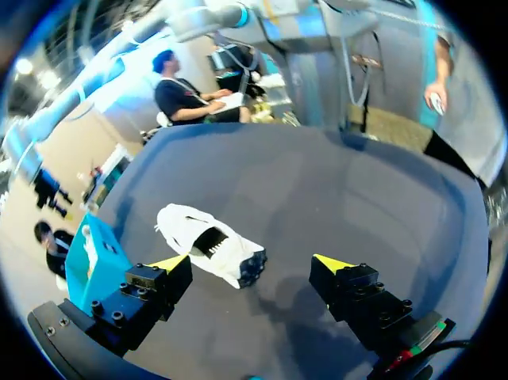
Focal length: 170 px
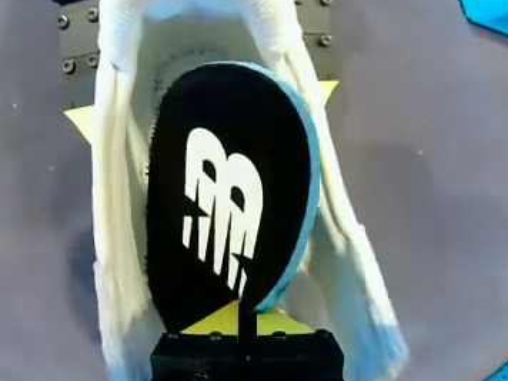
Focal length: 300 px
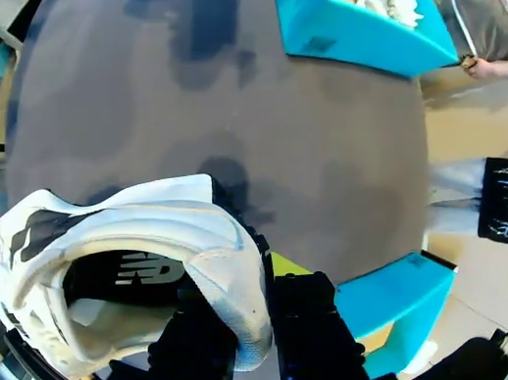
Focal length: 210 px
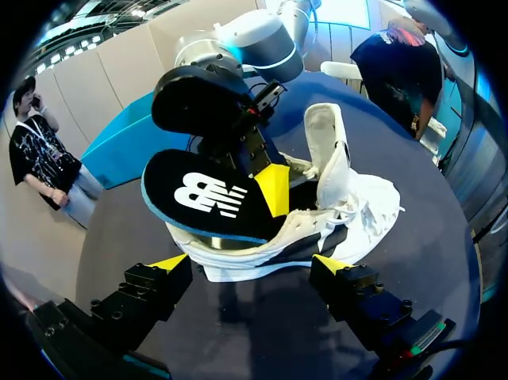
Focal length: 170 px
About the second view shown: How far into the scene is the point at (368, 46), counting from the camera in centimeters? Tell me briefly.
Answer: I'd estimate 17.6 centimeters.
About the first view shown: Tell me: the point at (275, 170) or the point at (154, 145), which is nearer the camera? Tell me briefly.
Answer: The point at (275, 170) is closest.
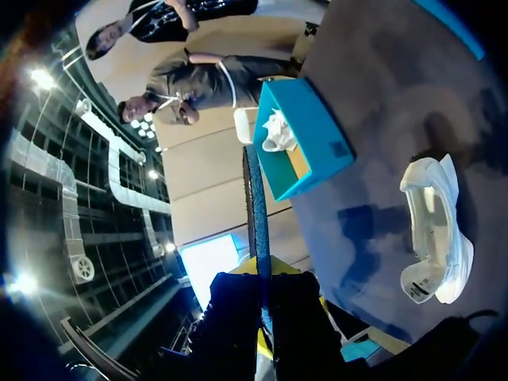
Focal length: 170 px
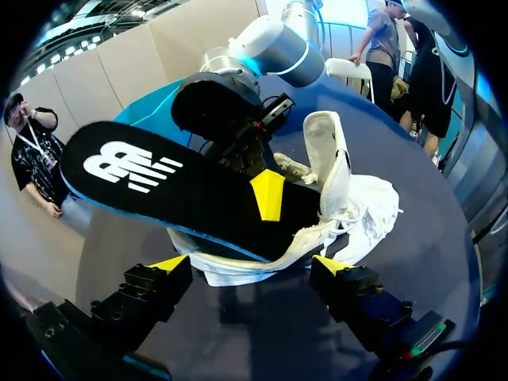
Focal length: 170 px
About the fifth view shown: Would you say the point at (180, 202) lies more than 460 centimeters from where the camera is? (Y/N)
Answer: N
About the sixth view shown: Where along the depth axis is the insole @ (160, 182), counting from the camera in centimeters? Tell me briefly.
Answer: Around 8.1 centimeters.
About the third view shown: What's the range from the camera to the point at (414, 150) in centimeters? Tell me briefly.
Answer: 33.0 centimeters.
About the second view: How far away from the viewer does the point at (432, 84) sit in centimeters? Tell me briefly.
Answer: Close to 18.7 centimeters.
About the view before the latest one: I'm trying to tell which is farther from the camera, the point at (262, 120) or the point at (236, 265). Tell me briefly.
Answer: That would be the point at (236, 265).
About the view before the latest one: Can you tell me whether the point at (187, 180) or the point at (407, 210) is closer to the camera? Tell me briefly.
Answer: Looks like the point at (407, 210).
